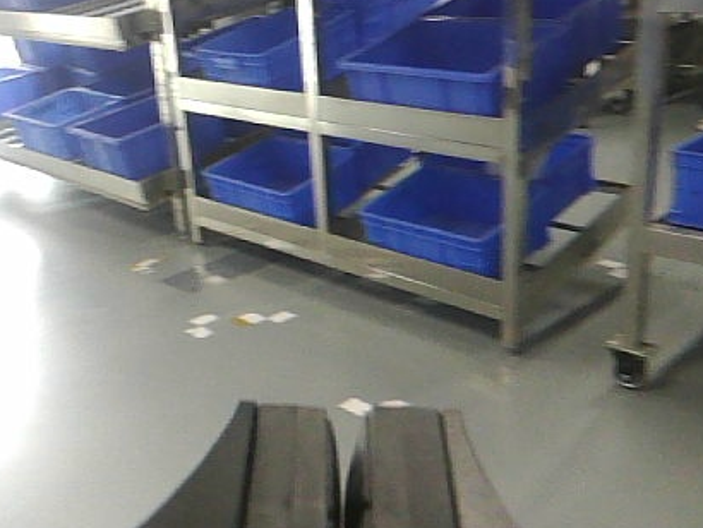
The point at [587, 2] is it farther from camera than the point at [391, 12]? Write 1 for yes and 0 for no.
0
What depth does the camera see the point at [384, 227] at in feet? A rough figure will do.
7
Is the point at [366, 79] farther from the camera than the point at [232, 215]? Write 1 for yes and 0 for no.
0
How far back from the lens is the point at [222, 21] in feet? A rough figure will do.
9
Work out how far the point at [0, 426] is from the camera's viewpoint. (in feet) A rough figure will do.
6
